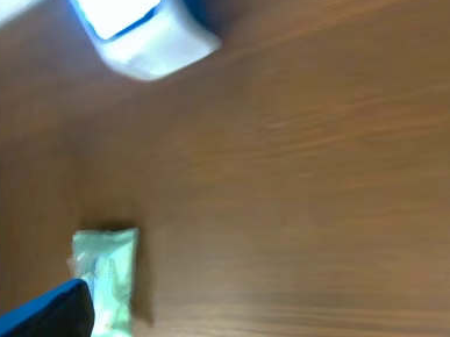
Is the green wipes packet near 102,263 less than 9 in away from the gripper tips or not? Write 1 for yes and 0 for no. 0
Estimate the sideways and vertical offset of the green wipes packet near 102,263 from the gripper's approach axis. left: 7.3 in, down: 7.5 in
